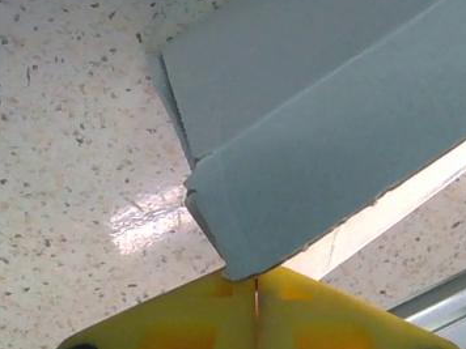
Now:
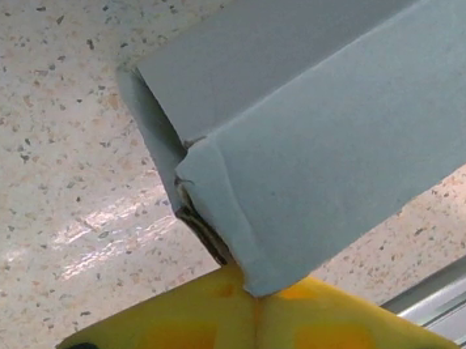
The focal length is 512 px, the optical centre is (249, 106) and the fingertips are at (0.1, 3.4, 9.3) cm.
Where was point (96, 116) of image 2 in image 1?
[143, 105]
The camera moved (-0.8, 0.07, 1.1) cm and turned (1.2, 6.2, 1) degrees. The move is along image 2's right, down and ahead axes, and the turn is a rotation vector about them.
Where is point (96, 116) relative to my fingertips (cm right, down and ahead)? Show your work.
Same point in image 1: (143, 105)
Lens distortion: small, but there's too little parallax to triangulate reliably
Estimated depth ≈ 20.7 cm
Right of the camera = (x - centre x) × depth / focal length = (96 - 249) × 20.7 / 512 = -6.2 cm
Down from the camera = (y - centre y) × depth / focal length = (116 - 106) × 20.7 / 512 = 0.4 cm
From the fingertips = (right, down, depth) - fingertips = (-6.2, 0.4, 20.7) - (0.1, 3.4, 9.3) = (-6.3, -3.0, 11.4) cm
Between the fingers? no
